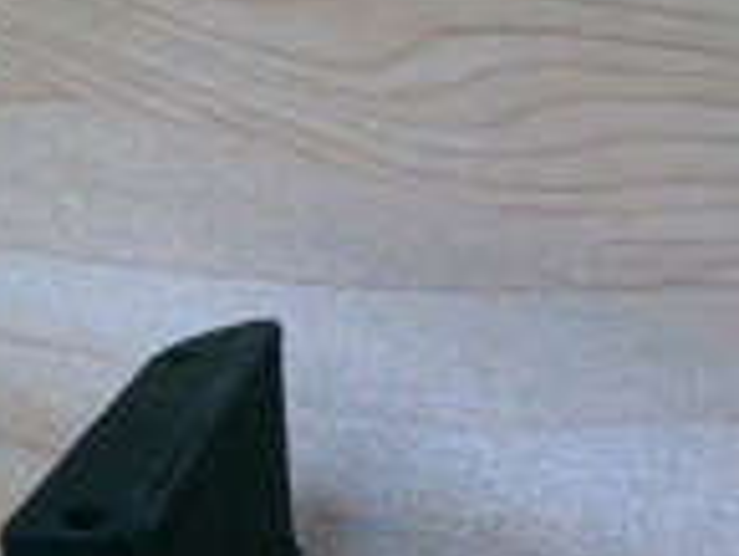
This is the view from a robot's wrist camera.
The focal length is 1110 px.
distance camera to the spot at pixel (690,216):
4.8 in.
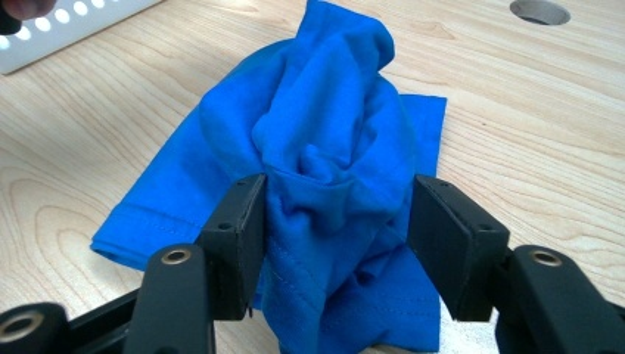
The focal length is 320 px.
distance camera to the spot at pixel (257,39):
10.4 in.
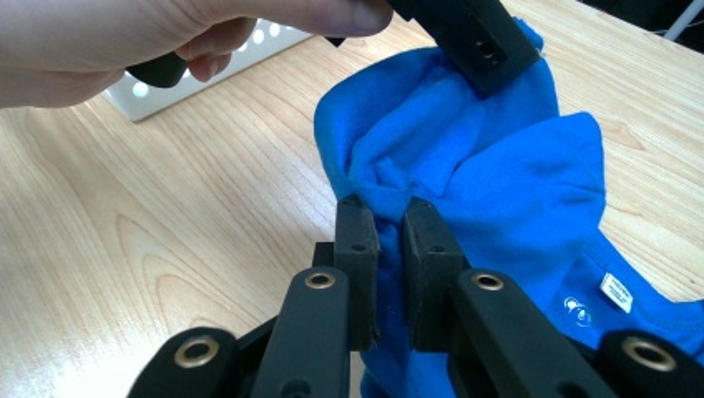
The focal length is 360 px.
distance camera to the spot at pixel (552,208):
4.4 in.
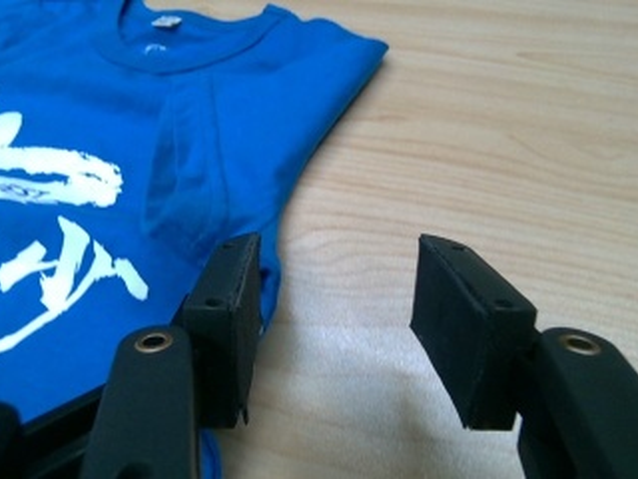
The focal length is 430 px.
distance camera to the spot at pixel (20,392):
5.2 in.
